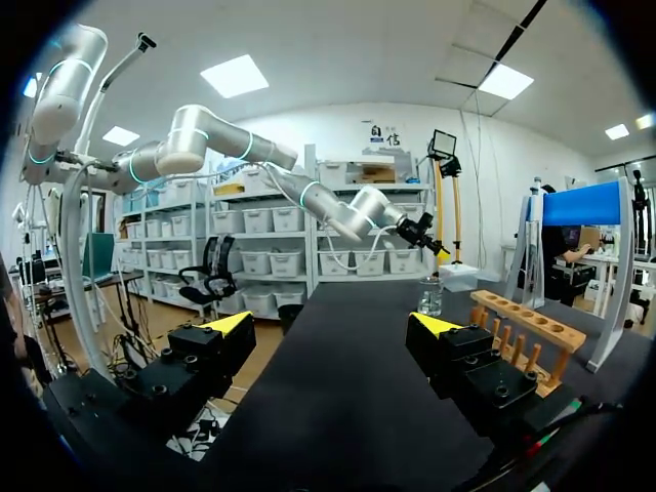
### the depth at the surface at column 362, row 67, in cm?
170.8 cm

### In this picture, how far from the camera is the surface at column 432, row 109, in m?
2.315 m

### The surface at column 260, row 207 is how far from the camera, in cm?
247.1 cm

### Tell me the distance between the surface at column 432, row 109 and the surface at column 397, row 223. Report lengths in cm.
262.9 cm

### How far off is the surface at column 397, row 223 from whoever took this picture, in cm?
67.9 cm

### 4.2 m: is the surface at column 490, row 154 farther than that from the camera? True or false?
False

